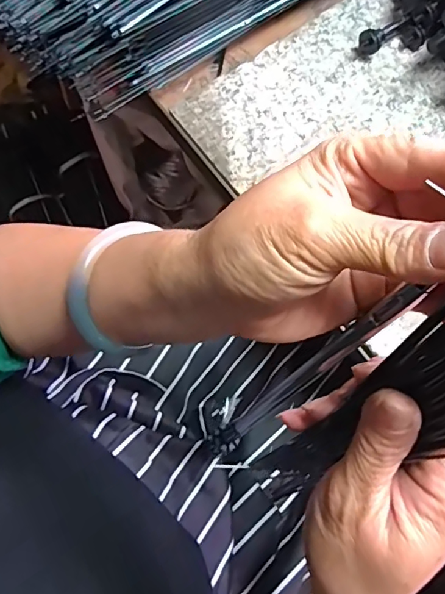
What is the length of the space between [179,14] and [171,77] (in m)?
0.05

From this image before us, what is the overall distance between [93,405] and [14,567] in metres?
0.20

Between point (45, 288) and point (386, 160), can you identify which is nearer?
point (386, 160)

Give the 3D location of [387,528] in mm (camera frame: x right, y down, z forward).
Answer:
(61, 84, 183)

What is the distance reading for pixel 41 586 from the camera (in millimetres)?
241

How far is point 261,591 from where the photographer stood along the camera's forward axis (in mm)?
411

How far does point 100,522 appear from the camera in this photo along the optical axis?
0.963 feet

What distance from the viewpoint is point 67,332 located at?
0.28 m

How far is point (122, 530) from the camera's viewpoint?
0.31 metres

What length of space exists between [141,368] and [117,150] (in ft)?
1.64

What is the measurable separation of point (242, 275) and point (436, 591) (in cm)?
98.8

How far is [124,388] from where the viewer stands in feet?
1.53

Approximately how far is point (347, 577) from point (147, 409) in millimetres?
284

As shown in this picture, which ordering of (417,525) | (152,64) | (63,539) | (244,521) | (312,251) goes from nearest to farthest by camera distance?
(312,251), (417,525), (63,539), (152,64), (244,521)

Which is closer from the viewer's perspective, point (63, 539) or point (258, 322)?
point (258, 322)

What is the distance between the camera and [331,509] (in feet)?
0.62

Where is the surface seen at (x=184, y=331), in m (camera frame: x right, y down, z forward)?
(-0.016, 0.014, 0.226)

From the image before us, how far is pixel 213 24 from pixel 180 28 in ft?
0.10

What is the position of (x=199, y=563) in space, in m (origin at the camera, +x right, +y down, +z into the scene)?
(-0.014, 0.188, 0.374)

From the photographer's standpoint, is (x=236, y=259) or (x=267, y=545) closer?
(x=236, y=259)

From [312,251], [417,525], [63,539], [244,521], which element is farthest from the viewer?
[244,521]

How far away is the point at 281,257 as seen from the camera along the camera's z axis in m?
0.16

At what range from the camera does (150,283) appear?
0.696ft
